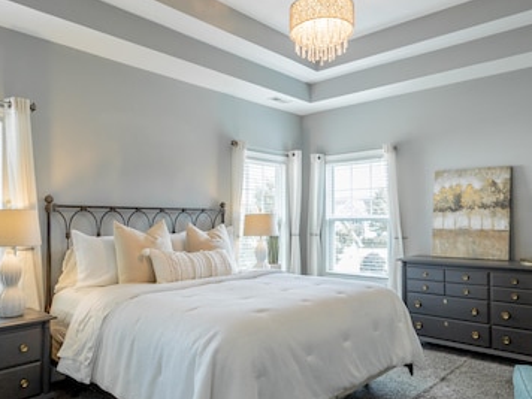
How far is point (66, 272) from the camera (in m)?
3.591
